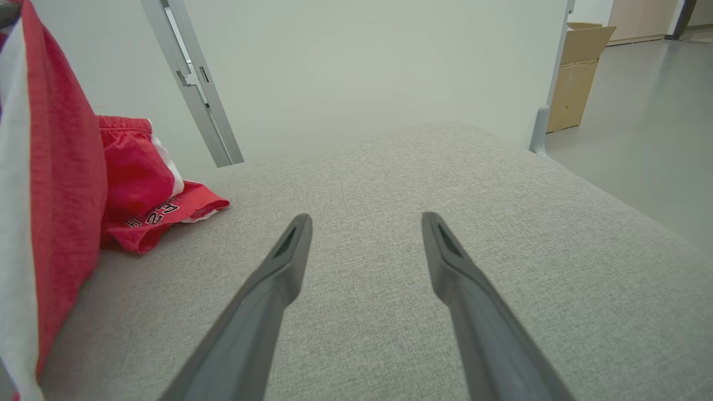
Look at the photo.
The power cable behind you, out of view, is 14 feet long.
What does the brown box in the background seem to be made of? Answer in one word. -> Cardboard
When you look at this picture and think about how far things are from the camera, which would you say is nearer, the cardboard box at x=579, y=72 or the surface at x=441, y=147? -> surface at x=441, y=147
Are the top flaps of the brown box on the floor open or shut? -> Open
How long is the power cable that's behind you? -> The power cable is 14 feet long.
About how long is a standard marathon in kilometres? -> About 42 kilometres
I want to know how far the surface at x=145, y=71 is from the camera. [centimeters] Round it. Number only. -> 61
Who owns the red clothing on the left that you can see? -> Can't tell from the photo
